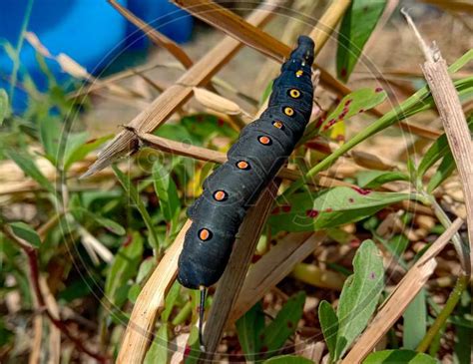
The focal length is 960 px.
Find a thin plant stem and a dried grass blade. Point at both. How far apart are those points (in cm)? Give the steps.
Thin plant stem: at (444, 313), depth ≈ 26.8 cm
Dried grass blade: at (400, 297), depth ≈ 25.1 cm
Gap in the image plane ≈ 1.7 cm
Depth gap = 26.8 - 25.1 = 1.7 cm
Distance = √(gap in the image plane² + depth gap²) = √(1.7² + 1.7²) = 2.4 cm
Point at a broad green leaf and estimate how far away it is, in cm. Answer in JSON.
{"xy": [330, 208], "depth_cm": 27.9}
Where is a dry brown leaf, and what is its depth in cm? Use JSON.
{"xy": [216, 102], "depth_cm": 30.6}
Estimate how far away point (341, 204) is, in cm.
27.9
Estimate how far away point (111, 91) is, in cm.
39.7
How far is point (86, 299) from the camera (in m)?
0.33
